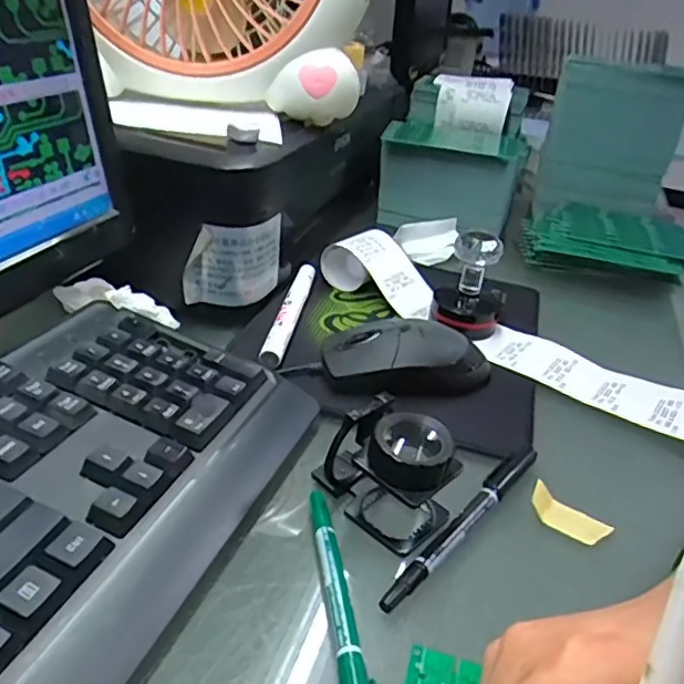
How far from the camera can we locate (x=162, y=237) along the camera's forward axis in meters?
0.432

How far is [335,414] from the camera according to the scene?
0.389 m

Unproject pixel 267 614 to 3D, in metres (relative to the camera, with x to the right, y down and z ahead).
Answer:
(-0.032, 0.115, 0.266)

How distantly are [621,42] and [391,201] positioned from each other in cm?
104.1

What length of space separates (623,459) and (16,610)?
329 millimetres

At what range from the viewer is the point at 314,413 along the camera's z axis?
1.250 ft

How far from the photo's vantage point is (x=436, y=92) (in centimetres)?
72.6

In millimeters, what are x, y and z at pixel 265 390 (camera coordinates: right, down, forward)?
(-45, 28, 368)

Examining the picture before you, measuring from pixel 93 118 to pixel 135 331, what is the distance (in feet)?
0.423

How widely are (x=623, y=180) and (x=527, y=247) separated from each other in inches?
6.48

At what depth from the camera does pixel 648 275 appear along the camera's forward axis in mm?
595

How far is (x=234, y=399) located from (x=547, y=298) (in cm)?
36.4

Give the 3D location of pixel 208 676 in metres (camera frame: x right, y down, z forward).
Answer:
(-0.051, 0.128, 0.241)

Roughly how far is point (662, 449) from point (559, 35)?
1340mm

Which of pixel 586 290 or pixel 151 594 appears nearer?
pixel 151 594

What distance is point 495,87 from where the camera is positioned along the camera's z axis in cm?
71.3

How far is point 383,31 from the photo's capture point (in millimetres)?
1212

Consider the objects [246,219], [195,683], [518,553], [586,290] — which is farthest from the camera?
[586,290]

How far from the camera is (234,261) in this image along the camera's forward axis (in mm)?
446

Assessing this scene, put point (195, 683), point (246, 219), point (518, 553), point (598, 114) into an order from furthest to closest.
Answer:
point (598, 114) > point (246, 219) > point (518, 553) > point (195, 683)

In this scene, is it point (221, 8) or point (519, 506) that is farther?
point (221, 8)

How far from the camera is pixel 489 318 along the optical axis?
18.77 inches

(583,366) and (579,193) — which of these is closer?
(583,366)
